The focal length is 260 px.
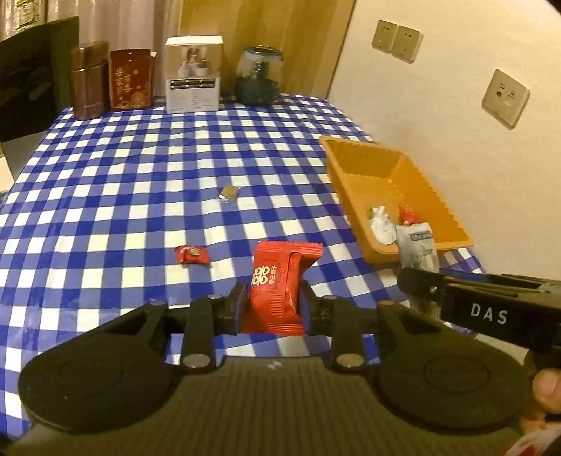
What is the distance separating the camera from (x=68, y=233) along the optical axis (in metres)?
0.289

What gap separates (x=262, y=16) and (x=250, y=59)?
16.4cm

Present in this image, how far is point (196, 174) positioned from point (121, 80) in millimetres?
364

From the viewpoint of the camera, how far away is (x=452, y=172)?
0.447m

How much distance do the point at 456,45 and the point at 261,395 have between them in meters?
0.638

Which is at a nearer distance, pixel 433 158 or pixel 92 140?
pixel 92 140

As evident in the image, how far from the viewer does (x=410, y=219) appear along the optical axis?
396mm

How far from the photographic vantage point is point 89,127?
0.482 meters

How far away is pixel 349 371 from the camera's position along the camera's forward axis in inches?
2.23

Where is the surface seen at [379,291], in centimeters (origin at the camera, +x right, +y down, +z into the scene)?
(14.4, 9.4, 32.1)

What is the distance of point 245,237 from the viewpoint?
349 mm

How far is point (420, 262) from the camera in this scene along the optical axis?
6.71 inches

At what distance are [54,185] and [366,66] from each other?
0.816m

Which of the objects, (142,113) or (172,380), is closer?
(172,380)

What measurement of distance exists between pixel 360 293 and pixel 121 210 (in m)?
0.355

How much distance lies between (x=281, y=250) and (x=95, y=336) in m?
0.116

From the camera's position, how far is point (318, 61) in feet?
2.380

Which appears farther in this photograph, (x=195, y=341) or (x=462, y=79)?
(x=462, y=79)

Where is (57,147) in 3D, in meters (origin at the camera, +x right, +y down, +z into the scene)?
(-0.471, -0.160, 0.413)

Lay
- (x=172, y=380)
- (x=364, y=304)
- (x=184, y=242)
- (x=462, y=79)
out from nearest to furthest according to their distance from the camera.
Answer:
(x=172, y=380), (x=364, y=304), (x=184, y=242), (x=462, y=79)

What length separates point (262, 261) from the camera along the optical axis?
6.19 inches

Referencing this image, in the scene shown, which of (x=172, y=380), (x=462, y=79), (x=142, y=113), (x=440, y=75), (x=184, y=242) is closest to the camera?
(x=172, y=380)

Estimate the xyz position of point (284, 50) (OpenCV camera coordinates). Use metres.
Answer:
(0.037, -0.513, 0.670)
